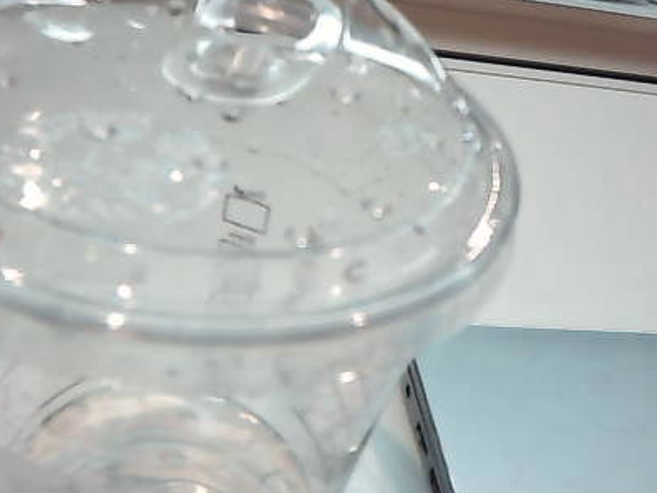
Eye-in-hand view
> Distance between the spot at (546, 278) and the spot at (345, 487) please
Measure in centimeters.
16.1
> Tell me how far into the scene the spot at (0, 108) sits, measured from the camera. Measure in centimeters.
9.8
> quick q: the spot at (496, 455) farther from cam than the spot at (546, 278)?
Nope.
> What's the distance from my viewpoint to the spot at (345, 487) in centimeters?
23.0
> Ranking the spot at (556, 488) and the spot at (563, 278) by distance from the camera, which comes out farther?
spot at (563, 278)
